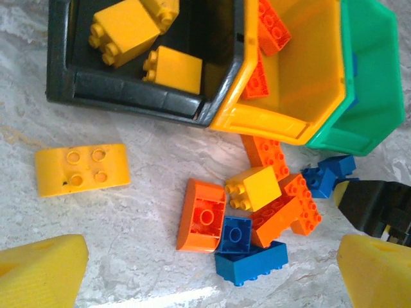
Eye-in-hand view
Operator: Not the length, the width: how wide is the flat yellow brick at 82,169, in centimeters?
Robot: Maybe 3.1 centimeters.
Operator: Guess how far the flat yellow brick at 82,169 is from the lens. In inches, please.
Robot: Somewhere near 6.8 inches.
